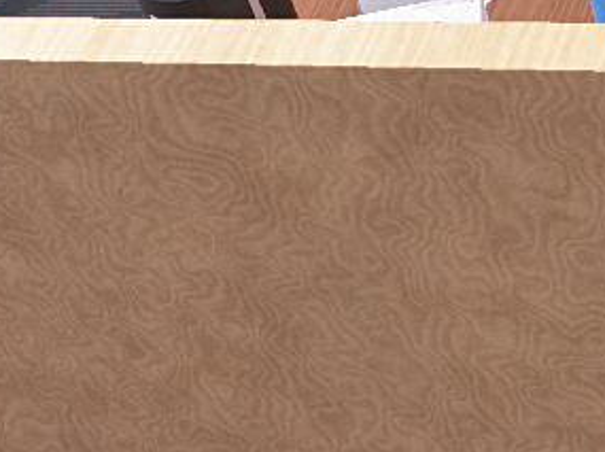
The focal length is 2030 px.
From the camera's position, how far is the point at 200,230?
2.226ft

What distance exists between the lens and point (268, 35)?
0.616 m

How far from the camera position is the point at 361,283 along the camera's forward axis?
26.37 inches

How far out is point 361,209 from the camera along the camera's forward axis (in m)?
0.641

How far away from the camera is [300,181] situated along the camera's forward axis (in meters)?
0.642

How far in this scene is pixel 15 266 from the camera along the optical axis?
731mm

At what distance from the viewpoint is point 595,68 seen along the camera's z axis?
0.562 m
